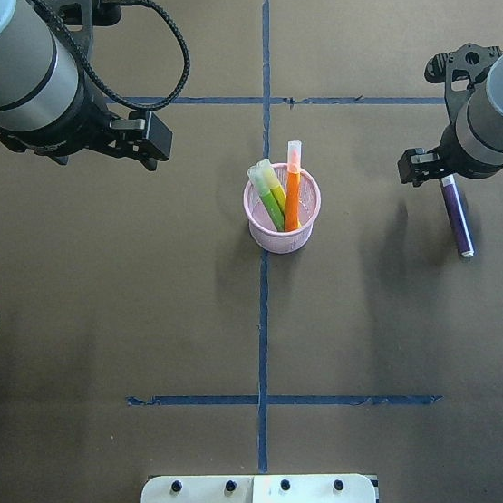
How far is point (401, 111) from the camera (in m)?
0.895
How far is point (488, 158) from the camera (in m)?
0.619
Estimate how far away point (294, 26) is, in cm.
94.2
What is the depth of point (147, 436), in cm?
74.0
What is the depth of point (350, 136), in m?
0.884
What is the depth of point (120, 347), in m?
0.778
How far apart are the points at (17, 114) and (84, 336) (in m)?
0.432
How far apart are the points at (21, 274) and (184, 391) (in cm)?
25.8
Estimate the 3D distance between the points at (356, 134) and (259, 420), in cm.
39.4
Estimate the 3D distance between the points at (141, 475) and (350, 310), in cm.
31.0
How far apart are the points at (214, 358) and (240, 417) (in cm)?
7.5
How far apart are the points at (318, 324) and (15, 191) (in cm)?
43.8
